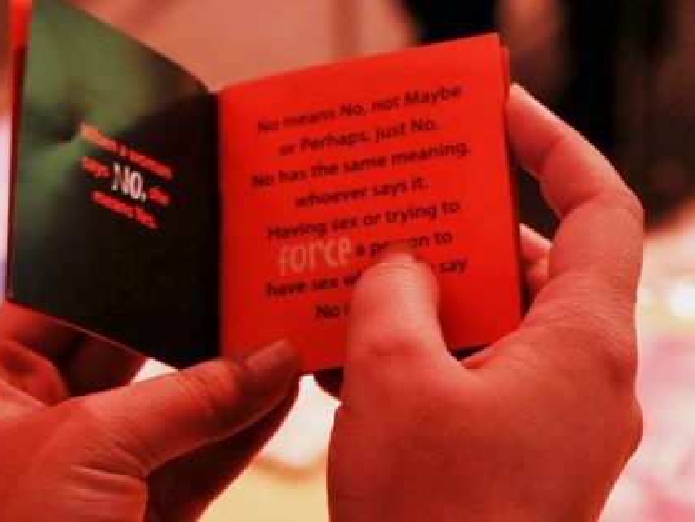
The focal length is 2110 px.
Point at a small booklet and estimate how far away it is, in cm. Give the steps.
Position in the image: (251, 190)
Edges: (15, 178), (512, 201)
Span in the image = √((512 - 15)² + (201 - 178)²) = 498 px
Actual span ≈ 14.5 cm
Depth = focal length × actual span / span in the image = 2110 × 14.5 / 498 = 61.4 cm
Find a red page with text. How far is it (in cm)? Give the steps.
Position in the image: (366, 195)
Edges: (223, 280), (502, 112)
Span in the image = √((502 - 223)² + (280 - 112)²) = 326 px
Actual span ≈ 9.5 cm
Depth = focal length × actual span / span in the image = 2110 × 9.5 / 326 = 61.5 cm
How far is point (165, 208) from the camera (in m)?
0.62
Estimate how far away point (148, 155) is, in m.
0.62
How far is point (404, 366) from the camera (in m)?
0.58
